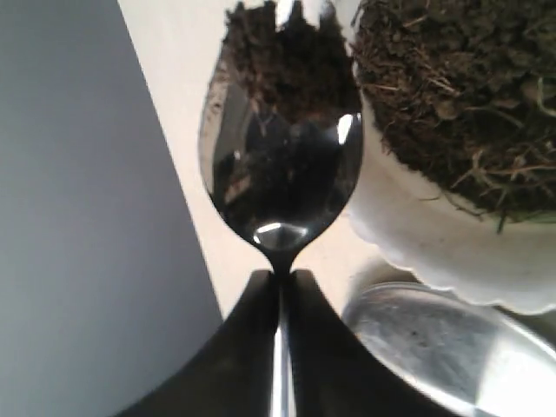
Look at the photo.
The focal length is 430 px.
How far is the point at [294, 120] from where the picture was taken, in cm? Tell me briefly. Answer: Close to 10.0 centimeters.
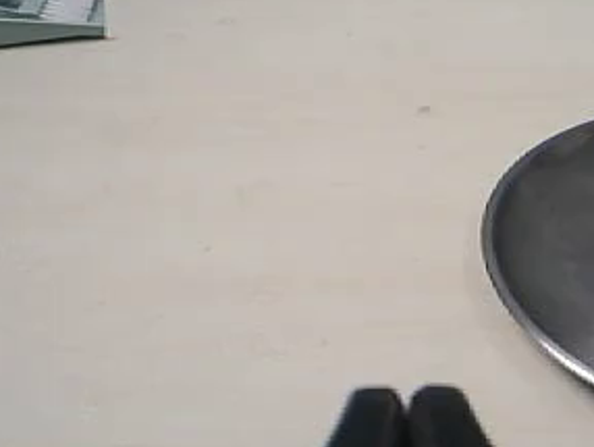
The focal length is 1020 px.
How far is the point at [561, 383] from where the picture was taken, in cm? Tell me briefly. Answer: Close to 34.6 centimeters.
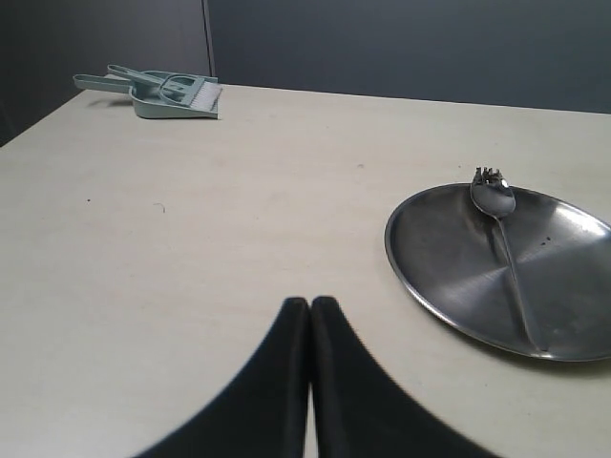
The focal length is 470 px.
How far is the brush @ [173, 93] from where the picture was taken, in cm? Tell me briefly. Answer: Close to 62.8 centimeters.
